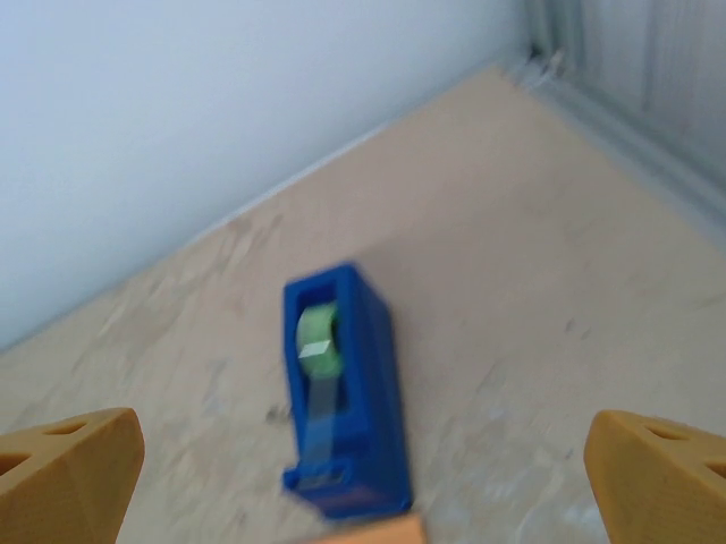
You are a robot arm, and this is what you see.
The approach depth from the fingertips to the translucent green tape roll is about 0.147 m.
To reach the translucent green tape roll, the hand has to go left.
